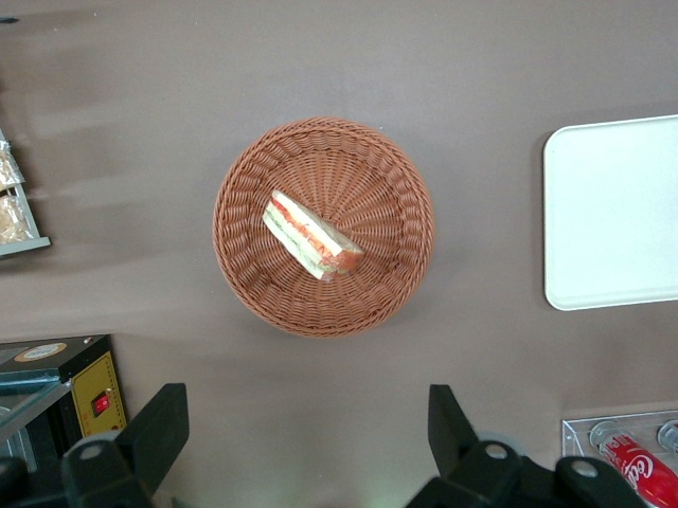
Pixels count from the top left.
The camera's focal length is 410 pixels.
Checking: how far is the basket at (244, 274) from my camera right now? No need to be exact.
57 centimeters
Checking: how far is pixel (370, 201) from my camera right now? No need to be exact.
58 centimeters
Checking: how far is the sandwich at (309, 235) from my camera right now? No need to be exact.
50 centimeters
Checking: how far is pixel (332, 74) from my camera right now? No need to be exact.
56 centimeters
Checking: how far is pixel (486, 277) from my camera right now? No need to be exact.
61 centimeters
